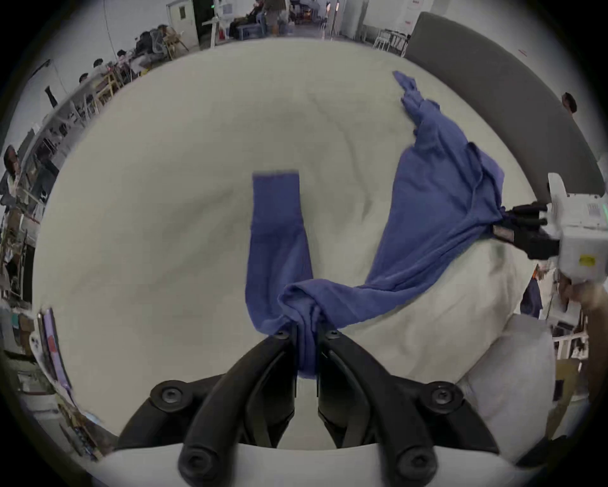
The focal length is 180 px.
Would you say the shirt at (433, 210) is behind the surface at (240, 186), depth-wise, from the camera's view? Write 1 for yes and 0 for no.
0
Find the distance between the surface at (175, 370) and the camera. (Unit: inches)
Roughly 4.5 inches
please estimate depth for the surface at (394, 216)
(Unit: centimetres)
Roughly 17.8 centimetres
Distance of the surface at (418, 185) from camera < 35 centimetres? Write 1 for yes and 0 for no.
1
